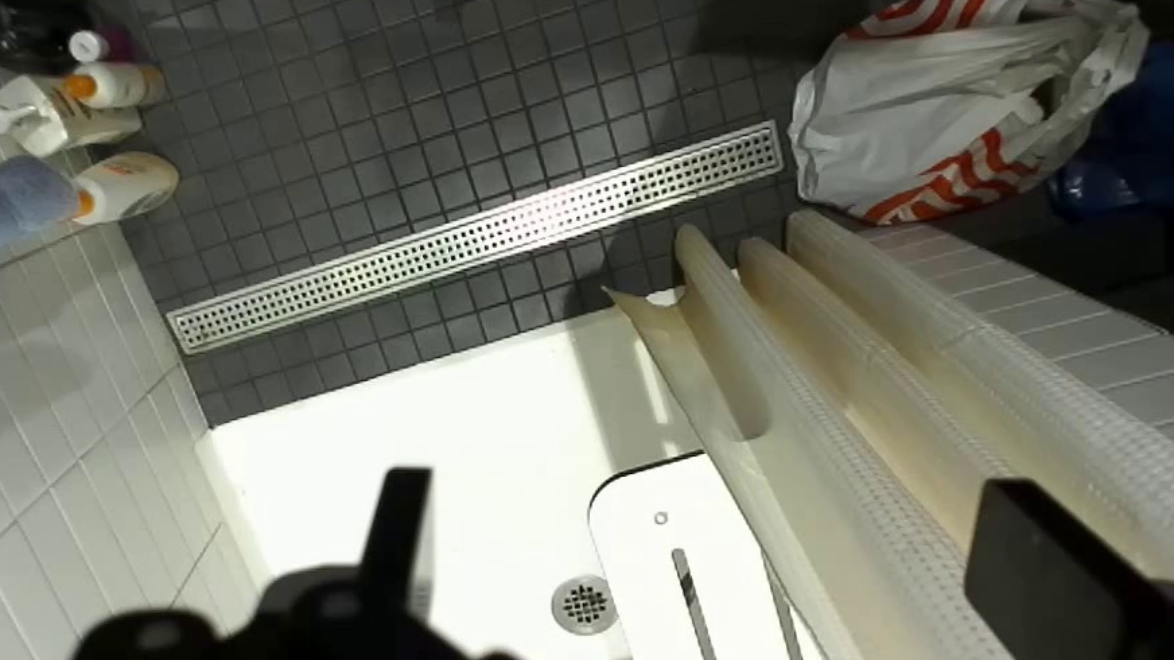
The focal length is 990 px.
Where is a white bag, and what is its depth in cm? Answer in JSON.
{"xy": [922, 127], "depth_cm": 137.8}
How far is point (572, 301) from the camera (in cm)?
164.2
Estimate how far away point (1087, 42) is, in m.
1.151
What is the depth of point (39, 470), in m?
1.159
